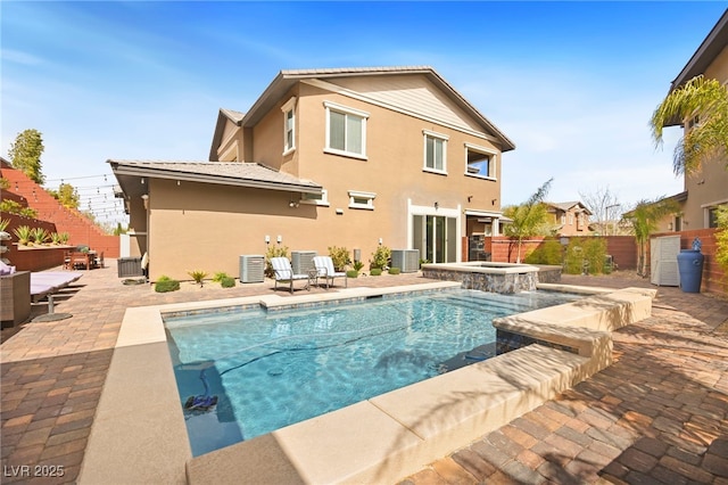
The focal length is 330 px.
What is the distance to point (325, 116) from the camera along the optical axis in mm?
12992

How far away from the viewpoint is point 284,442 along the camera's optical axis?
2133 mm

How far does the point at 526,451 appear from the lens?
2268 millimetres

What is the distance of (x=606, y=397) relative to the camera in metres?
3.10

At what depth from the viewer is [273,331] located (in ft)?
20.2

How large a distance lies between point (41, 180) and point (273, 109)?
23.7 meters

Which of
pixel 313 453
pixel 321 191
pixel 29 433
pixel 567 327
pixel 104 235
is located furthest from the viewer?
pixel 104 235

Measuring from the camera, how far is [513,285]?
10523 mm

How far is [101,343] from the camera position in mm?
4547

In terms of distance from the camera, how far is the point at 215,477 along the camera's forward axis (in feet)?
5.91

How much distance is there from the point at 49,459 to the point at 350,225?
11.9 meters

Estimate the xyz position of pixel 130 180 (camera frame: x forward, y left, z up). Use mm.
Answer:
(10805, 7637, 2025)

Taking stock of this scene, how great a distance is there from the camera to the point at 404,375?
4523 mm

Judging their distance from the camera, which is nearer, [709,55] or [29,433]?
[29,433]

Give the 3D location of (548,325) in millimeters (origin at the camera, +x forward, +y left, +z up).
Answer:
(4488, -2509, -1119)

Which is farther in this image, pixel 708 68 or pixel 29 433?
pixel 708 68

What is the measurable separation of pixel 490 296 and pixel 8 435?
388 inches

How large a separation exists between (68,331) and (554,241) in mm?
17555

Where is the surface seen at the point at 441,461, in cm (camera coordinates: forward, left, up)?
(219, -51, -145)

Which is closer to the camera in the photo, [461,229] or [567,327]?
[567,327]

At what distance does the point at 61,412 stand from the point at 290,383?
2.20m

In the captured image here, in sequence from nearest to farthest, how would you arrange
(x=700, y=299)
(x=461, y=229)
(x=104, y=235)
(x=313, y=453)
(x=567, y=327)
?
(x=313, y=453) → (x=567, y=327) → (x=700, y=299) → (x=461, y=229) → (x=104, y=235)

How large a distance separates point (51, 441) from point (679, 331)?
7967 mm
